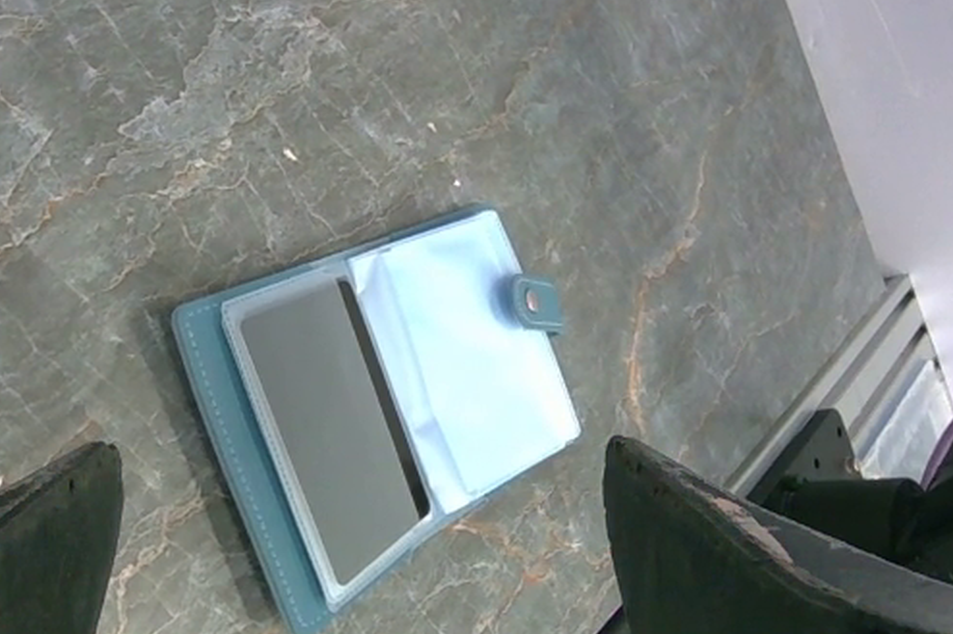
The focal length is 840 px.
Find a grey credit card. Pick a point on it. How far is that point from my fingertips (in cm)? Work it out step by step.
Where the fingertips would meet: at (359, 461), depth ≈ 14.9 cm
Grey credit card: at (307, 345), depth ≈ 26.2 cm
Forward = object depth − fingertip depth = 26.2 − 14.9 = 11.3 cm
Right of the fingertips ≈ -1.8 cm
Down from the fingertips ≈ -2.2 cm
Total distance = √(forward² + right² + down²) = √(11.3² + (-1.8)² + (-2.2)²) = 11.7 cm
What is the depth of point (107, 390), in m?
0.23
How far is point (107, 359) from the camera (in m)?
0.23
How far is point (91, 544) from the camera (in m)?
0.13
